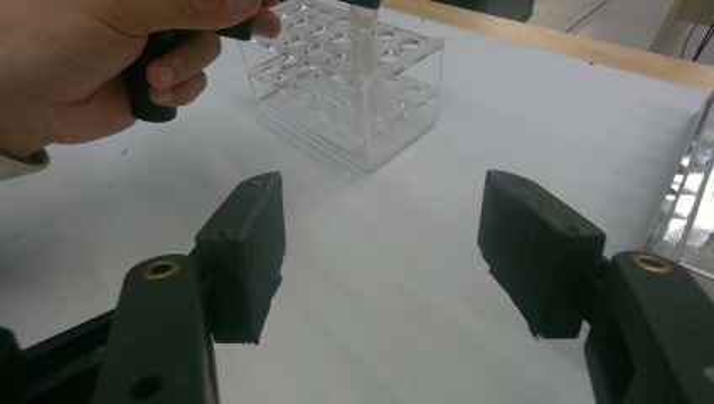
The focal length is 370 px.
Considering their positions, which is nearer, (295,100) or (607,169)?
(607,169)

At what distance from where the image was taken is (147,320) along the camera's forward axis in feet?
0.186

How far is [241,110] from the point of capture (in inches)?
13.54

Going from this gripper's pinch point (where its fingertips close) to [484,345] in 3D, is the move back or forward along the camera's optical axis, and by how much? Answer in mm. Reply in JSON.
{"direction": "forward", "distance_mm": 71}

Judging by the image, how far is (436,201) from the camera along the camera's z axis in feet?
0.824

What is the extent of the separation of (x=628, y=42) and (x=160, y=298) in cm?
233.4

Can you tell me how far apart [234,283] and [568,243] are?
67 mm

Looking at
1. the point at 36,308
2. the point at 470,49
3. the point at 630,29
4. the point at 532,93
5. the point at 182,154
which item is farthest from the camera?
the point at 630,29

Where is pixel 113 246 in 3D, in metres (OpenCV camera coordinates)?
(-0.162, 0.030, 0.243)

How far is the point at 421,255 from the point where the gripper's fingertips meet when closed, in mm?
118

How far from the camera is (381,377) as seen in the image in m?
0.177

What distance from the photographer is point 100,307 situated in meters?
0.213

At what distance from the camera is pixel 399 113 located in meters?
0.269

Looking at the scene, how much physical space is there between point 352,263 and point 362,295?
0.073 feet

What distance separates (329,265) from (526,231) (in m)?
0.153

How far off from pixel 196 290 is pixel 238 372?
0.466 feet

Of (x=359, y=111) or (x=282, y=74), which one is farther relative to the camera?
(x=282, y=74)

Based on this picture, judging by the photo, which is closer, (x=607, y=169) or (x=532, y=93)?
(x=607, y=169)

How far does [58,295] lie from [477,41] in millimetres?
433

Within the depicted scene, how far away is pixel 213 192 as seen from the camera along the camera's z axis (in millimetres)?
272

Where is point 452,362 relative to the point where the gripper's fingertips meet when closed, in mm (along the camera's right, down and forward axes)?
(38, 73, 67)

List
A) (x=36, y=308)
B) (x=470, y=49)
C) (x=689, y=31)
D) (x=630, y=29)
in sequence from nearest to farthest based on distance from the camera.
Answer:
(x=36, y=308) → (x=470, y=49) → (x=689, y=31) → (x=630, y=29)

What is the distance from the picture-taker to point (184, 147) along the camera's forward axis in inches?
12.25

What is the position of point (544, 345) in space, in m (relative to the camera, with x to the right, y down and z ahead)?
(0.094, 0.072, 0.182)

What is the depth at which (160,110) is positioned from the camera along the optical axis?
214mm

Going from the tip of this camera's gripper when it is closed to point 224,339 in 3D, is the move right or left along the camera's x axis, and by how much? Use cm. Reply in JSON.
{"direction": "left", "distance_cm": 3.6}

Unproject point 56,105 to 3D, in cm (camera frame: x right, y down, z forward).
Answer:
(-14.5, -4.7, 17.5)
